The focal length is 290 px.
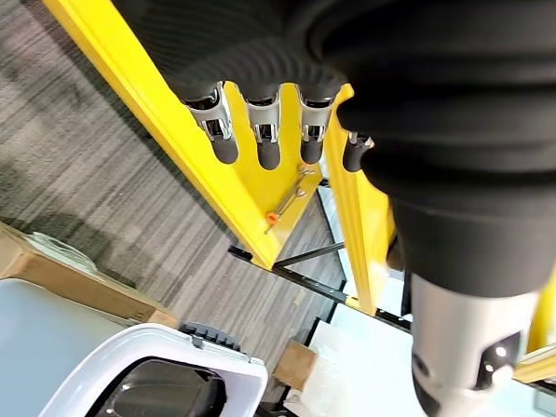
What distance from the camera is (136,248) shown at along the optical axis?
2.548 ft

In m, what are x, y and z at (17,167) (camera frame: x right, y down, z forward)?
(-0.467, -0.073, 0.540)

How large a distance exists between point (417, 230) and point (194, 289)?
1015 millimetres

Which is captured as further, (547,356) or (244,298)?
(244,298)

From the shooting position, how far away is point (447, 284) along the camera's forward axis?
0.062 m

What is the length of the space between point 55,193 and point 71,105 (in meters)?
0.176

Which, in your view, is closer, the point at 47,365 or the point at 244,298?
the point at 47,365

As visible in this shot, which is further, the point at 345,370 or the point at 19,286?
the point at 345,370

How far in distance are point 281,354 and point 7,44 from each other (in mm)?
1748

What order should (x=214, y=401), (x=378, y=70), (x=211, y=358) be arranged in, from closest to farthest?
1. (x=378, y=70)
2. (x=211, y=358)
3. (x=214, y=401)

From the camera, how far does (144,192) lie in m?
0.774

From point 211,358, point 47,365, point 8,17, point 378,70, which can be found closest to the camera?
point 378,70

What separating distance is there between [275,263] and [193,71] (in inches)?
40.54

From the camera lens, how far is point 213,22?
0.070 metres

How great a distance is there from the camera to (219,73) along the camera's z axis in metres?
0.089

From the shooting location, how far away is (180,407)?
1.262 feet

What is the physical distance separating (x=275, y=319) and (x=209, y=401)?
1.202 metres

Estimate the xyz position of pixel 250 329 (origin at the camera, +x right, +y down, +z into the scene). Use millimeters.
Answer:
(-129, 585, 1371)

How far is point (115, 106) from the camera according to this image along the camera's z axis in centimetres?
67.5

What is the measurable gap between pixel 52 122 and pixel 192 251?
50.7cm

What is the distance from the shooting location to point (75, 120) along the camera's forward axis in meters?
0.613

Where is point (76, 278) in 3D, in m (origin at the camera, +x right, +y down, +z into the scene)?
(-0.329, 0.116, 0.482)

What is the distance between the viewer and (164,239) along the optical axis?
850 mm
